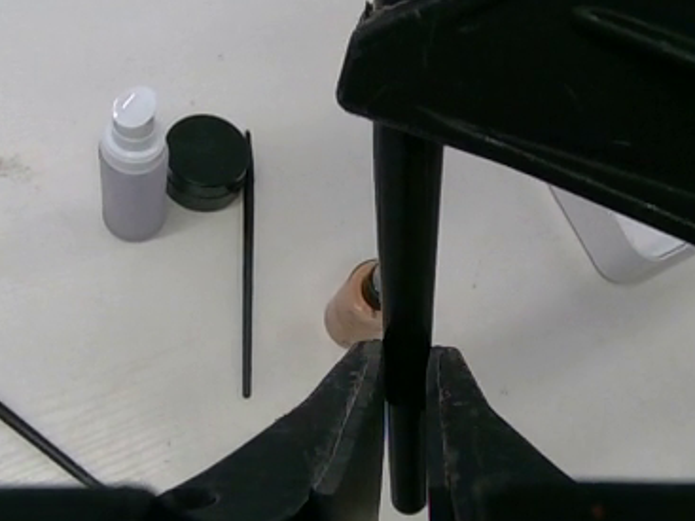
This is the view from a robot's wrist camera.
nearer the camera? the spot at 629,173 or the spot at 383,268
Answer: the spot at 629,173
From the camera, how far is the spot at 336,122, in m?
Answer: 0.476m
how far apart the spot at 71,80 and the spot at 336,122
Use m.
Answer: 0.154m
In this picture, how far from the camera is the spot at 285,209, in m?
Answer: 0.444m
the depth at the spot at 580,148, in m?
Answer: 0.107m
